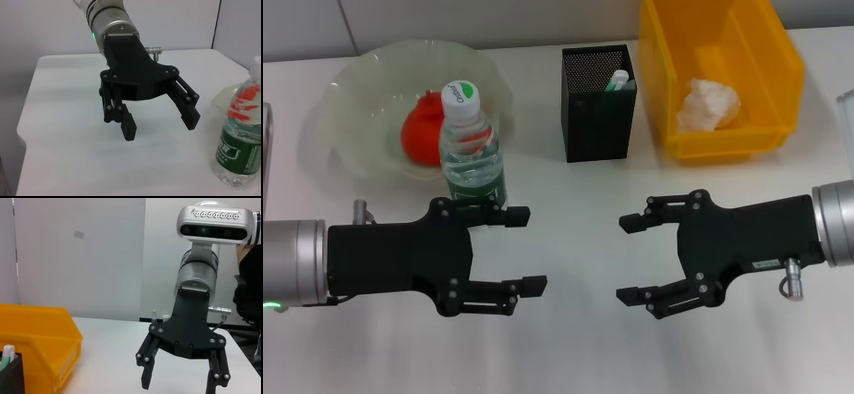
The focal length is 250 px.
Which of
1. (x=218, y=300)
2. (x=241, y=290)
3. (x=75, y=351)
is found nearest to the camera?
(x=75, y=351)

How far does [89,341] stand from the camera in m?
0.625

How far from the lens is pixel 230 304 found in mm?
2742

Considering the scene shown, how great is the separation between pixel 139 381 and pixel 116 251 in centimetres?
43.3

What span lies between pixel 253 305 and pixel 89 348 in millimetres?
1908

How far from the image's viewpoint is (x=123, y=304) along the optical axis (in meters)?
0.816

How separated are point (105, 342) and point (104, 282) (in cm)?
24.3

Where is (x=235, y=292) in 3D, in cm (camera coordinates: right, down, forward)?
(94.9, -4.1, 220.5)

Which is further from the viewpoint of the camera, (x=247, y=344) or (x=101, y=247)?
(x=247, y=344)

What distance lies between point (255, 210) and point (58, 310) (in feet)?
8.287

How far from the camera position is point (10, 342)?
0.367 meters

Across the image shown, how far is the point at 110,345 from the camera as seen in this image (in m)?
0.609

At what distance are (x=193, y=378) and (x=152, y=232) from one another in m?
2.258

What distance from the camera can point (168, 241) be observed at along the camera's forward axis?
8.484 ft

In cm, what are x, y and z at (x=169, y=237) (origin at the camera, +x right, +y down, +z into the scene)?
(43.5, -62.1, 257.0)

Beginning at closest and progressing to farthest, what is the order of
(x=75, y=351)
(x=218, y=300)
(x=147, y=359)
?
(x=147, y=359) < (x=75, y=351) < (x=218, y=300)

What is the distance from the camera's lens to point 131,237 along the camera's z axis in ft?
2.493

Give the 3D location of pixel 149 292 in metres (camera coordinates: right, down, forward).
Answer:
(0.251, -0.057, 2.798)

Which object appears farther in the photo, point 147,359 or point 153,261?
point 153,261

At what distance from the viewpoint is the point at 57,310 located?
0.484 m

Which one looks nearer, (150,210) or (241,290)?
(241,290)

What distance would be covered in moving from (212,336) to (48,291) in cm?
64.4

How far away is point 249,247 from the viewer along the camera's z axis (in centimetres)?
237.6
